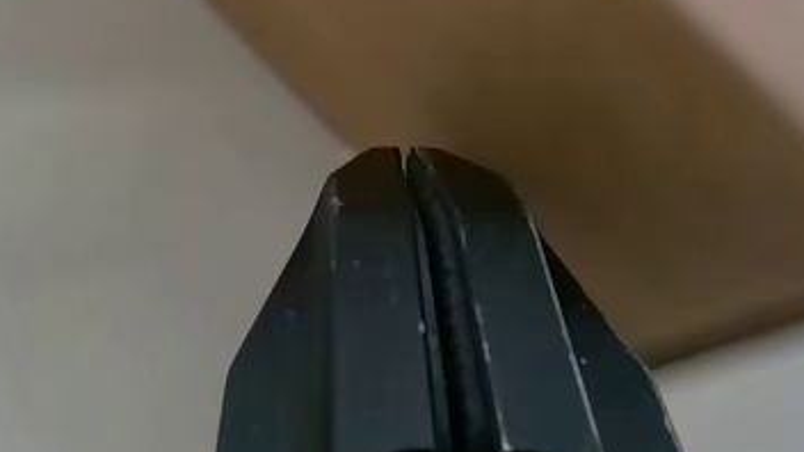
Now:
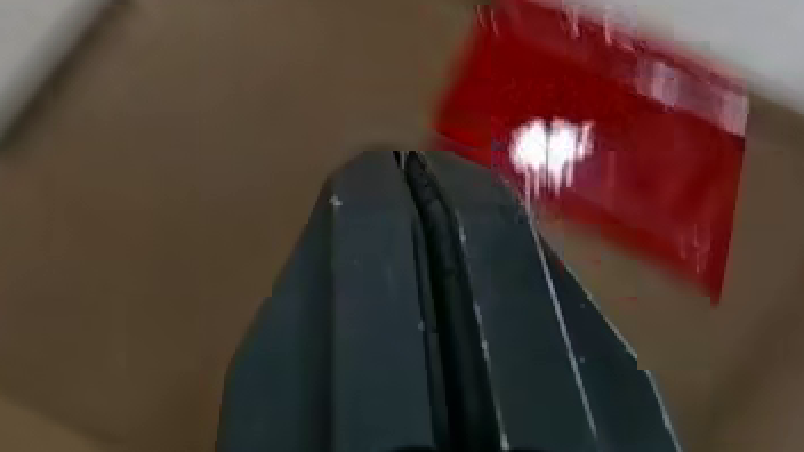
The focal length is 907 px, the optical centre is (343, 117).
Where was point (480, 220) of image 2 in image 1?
on the gripper
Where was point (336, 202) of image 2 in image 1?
on the gripper
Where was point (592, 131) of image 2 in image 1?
out of view
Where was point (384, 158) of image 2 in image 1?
on the gripper
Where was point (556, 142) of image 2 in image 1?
out of view
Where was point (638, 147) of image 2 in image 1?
out of view
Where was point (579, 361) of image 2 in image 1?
on the gripper
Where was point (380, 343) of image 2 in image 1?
on the gripper
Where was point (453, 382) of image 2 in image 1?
on the gripper
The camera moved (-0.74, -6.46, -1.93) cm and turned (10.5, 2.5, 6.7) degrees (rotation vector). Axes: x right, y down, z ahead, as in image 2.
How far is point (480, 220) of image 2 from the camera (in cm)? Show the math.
Same point in image 1: it moves with the camera, so can't triangulate
Estimated depth ~ 7.2 cm
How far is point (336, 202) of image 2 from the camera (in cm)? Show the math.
Same point in image 1: it moves with the camera, so can't triangulate
Estimated depth ~ 7.5 cm
